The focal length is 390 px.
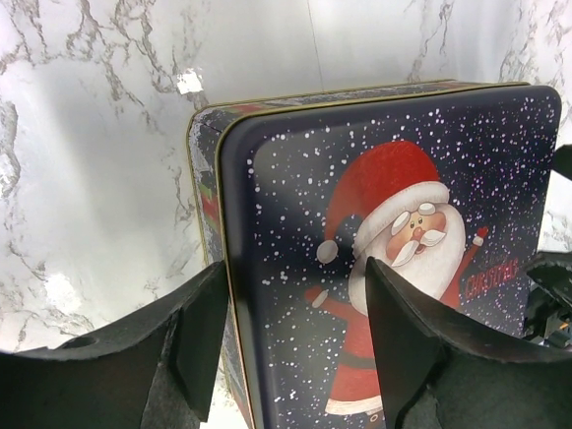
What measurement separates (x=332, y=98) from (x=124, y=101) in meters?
0.08

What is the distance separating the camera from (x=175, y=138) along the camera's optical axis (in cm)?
16.4

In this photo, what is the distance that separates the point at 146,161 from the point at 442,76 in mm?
170

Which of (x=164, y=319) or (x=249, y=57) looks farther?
(x=249, y=57)

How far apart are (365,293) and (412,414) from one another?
0.233 ft

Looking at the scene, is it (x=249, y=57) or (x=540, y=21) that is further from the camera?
(x=540, y=21)

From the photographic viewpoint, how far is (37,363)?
4.2 centimetres

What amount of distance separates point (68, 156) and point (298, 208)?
0.09m

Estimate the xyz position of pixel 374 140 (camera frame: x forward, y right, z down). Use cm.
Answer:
(13.7, 3.2, -2.6)

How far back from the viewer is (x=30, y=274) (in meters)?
0.15

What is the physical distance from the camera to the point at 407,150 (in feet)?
0.47

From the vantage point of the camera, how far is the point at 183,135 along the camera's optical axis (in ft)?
0.54

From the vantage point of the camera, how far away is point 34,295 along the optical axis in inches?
6.25

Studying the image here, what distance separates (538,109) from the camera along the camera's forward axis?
0.17m

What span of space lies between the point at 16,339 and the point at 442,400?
16.9cm

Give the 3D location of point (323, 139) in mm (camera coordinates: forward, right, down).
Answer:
(128, 12, -25)

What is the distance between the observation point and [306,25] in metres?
0.17

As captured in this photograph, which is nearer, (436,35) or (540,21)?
(436,35)

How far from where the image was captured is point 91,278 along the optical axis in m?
0.17

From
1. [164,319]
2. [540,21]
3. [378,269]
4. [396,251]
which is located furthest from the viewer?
[540,21]

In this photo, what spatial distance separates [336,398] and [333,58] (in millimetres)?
157

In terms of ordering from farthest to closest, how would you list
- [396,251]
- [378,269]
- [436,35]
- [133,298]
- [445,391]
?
[436,35] → [133,298] → [396,251] → [378,269] → [445,391]

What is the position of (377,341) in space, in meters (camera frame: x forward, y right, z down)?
(0.125, 0.030, 0.042)
